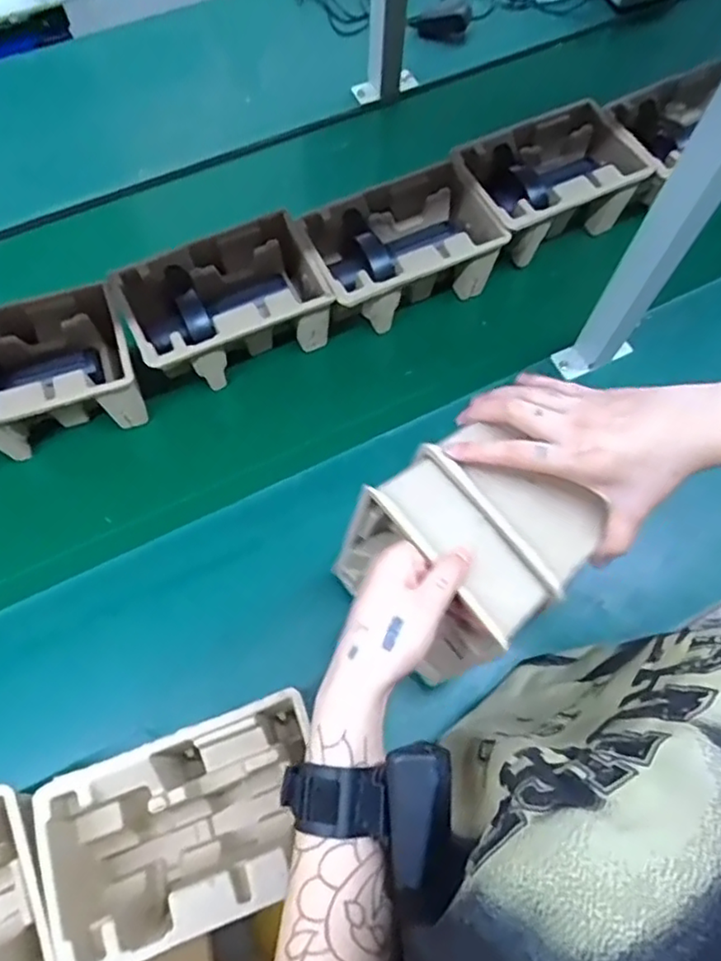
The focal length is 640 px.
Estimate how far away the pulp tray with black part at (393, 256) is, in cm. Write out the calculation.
Edge pixels: (326, 281), (494, 215)
Actual span ~ 22.3 cm
Span in pixels = sqrt((494 - 326)**2 + (281 - 215)**2) = 180 px
Distance from the camera = focal length * actual span / span in pixels = 640 * 22.3 / 180 = 79.3 cm
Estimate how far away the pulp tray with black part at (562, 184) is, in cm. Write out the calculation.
Edge pixels: (491, 208), (640, 144)
Actual span ~ 21.2 cm
Span in pixels = sqrt((640 - 491)**2 + (208 - 144)**2) = 162 px
Distance from the camera = focal length * actual span / span in pixels = 640 * 21.2 / 162 = 83.8 cm
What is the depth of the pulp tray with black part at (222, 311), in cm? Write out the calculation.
Edge pixels: (137, 347), (320, 271)
Actual span ~ 23.6 cm
Span in pixels = sqrt((320 - 137)**2 + (347 - 271)**2) = 198 px
Distance from the camera = focal length * actual span / span in pixels = 640 * 23.6 / 198 = 76.3 cm
